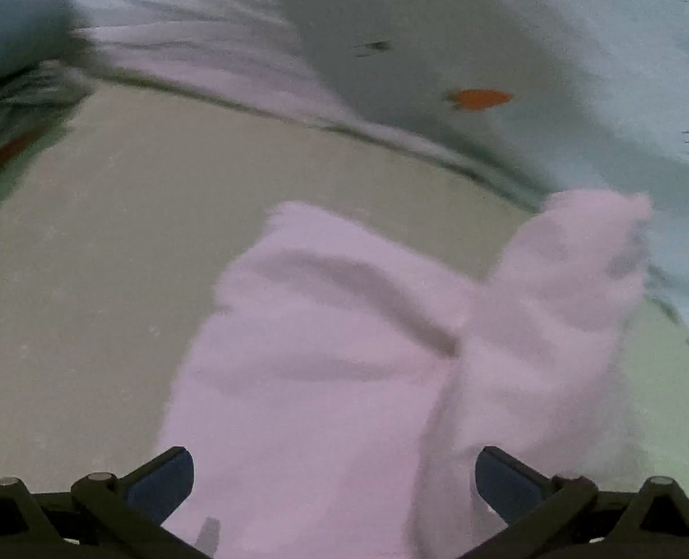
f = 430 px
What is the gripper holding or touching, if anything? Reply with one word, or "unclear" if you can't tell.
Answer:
unclear
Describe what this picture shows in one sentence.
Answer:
A pale pink cloth lies rumpled on a beige-green surface in front of two dark gripper fingers, with a light patterned fabric behind it.
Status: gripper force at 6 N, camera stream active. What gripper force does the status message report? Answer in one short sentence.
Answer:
The gripper force is 6 N.
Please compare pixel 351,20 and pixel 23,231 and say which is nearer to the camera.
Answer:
pixel 23,231
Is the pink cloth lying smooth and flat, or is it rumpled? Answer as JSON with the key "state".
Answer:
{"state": "rumpled"}
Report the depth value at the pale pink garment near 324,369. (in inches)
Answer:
~10.3 inches
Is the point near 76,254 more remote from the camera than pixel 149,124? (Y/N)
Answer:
N
